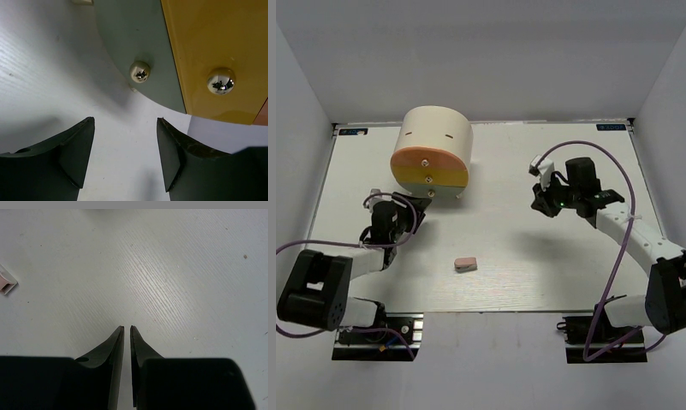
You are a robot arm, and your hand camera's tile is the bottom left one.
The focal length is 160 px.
> lateral offset of the eraser at (x=6, y=284) from the gripper fingers?
Left: 0.193 metres.
> Tell me how much farther the gripper must advance to line up with the eraser at (x=6, y=284).
0.109 metres.
